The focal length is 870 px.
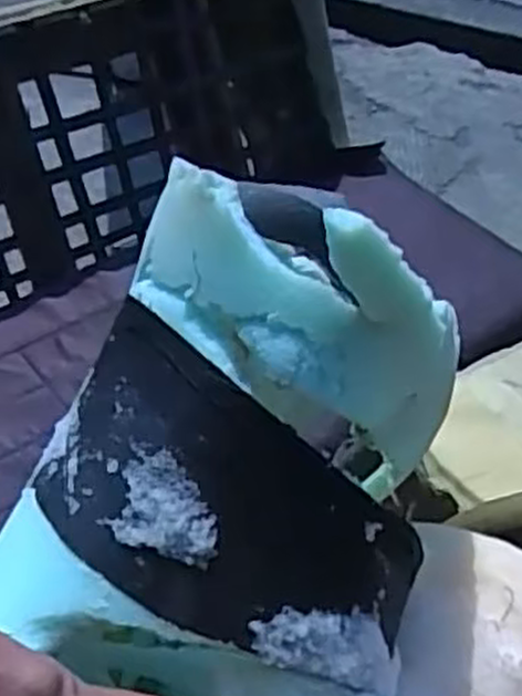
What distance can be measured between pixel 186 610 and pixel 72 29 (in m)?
1.475

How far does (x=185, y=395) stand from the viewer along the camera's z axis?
416mm

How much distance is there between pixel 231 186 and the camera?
16.66 inches

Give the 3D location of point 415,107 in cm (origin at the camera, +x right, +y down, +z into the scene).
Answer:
(48.0, -74.7, 264.8)

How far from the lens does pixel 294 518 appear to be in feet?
1.356

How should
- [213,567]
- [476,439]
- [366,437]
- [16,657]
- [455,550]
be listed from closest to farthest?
1. [16,657]
2. [213,567]
3. [366,437]
4. [455,550]
5. [476,439]

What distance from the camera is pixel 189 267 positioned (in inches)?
16.98

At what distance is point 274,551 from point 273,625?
3.5 cm

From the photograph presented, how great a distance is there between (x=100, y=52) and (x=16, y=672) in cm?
159.5

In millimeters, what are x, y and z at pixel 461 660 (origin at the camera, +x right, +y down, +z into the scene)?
(111, 171, 486)

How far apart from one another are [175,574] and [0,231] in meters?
1.353

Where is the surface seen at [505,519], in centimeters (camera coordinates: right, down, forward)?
(17.6, 12.2, 63.0)

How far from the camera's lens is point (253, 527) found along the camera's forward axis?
0.410 m

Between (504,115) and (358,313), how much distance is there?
242.6 centimetres

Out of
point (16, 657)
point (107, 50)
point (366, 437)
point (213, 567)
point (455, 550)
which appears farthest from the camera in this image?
point (107, 50)

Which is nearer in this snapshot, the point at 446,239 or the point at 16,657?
the point at 16,657

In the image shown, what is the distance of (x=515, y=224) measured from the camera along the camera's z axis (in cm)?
226.3

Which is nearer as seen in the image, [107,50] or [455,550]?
[455,550]

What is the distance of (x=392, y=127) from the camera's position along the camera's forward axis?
2.555 meters

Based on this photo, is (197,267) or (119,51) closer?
(197,267)

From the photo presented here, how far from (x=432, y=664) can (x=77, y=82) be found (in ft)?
7.602

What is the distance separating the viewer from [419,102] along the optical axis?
266.4cm

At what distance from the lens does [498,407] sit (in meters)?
1.037
